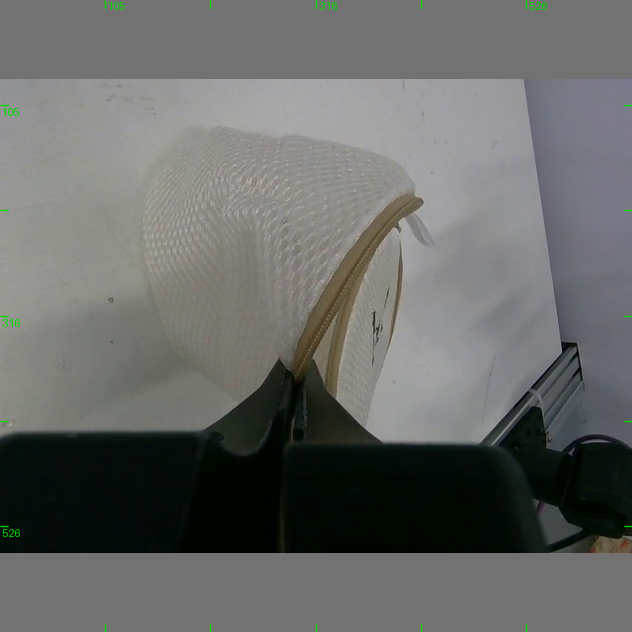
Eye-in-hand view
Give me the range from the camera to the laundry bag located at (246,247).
~15.7 centimetres
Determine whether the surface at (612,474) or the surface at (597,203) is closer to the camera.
the surface at (612,474)
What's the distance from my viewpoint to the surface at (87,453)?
~3.2 centimetres
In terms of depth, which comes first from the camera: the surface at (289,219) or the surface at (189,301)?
the surface at (289,219)
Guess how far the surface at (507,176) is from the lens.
~50.5 centimetres
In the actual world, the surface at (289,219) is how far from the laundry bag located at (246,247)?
~2.3 centimetres
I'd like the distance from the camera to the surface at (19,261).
~18.5 centimetres
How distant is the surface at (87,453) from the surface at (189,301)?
~17.6 centimetres
